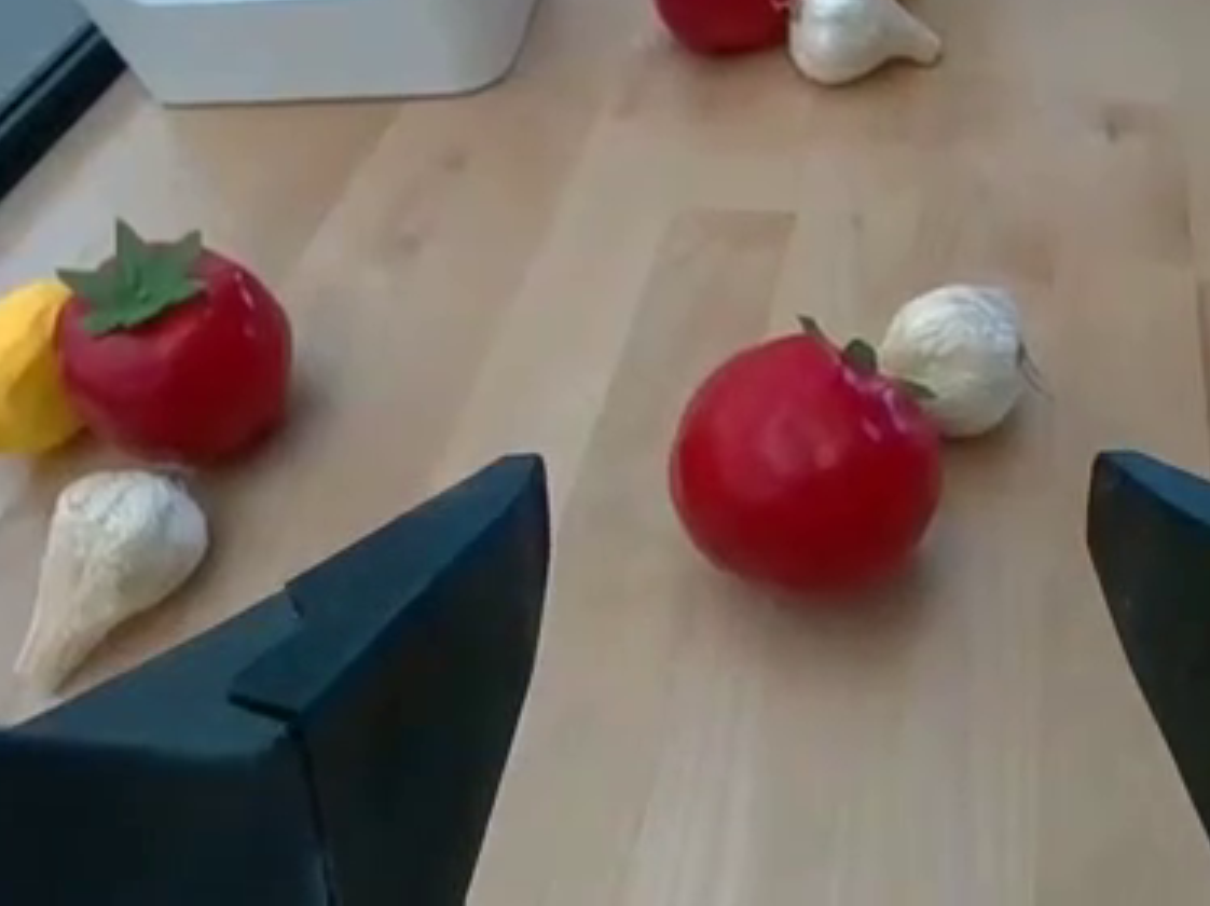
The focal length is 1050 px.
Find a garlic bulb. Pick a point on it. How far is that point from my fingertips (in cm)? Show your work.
Where the fingertips would meet: at (817, 517), depth: about 11.0 cm
Garlic bulb: at (952, 357), depth: about 29.4 cm
Forward = object depth - fingertip depth = 29.4 - 11.0 = 18.4 cm
Right of the fingertips: about 5.5 cm
Down from the fingertips: about -1.2 cm
Straight-line distance = sqrt(forward^2 + right^2 + down^2) = sqrt(18.4^2 + 5.5^2 + (-1.2)^2) = 19.2 cm
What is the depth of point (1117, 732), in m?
0.259
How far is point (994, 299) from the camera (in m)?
0.309
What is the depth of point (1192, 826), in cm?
24.3
